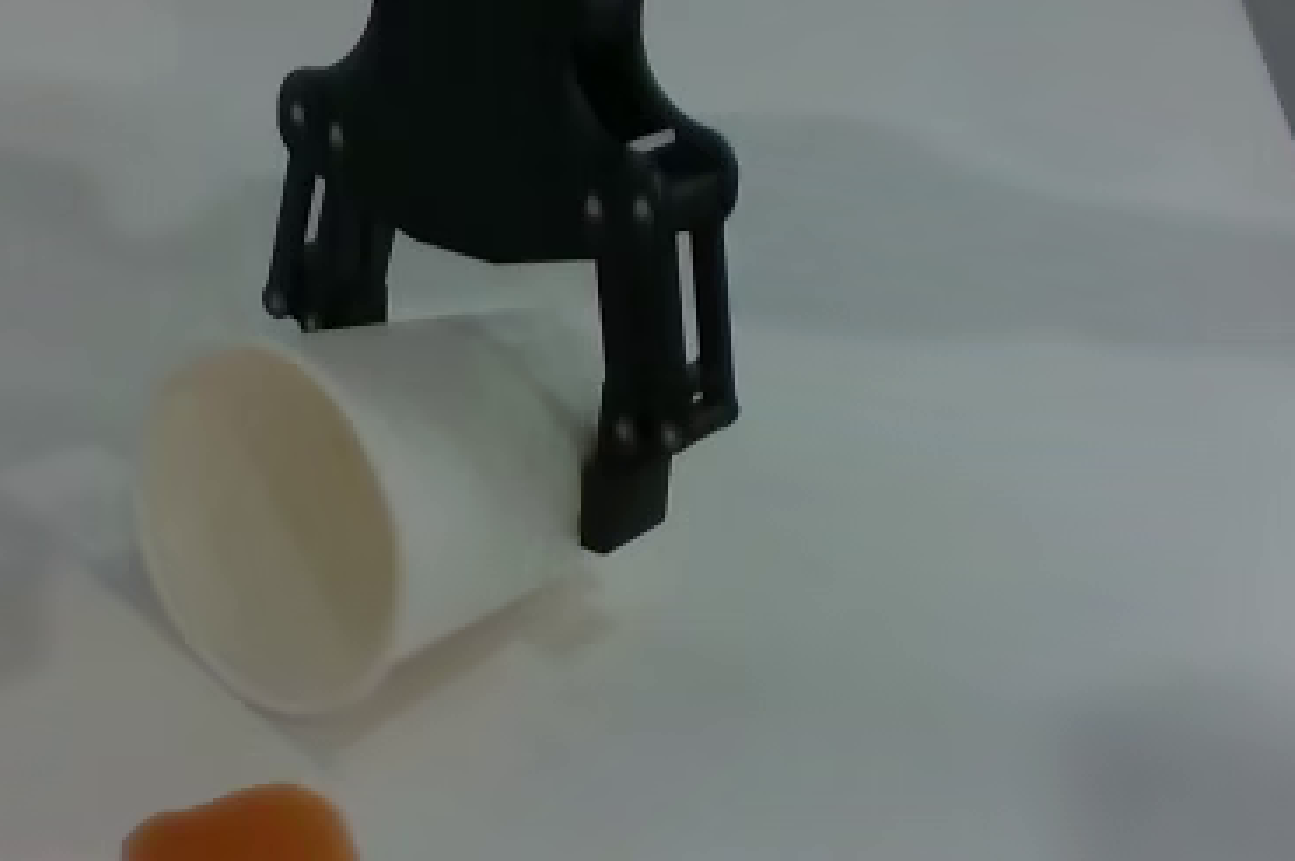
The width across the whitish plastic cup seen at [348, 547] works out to 8.4 centimetres.
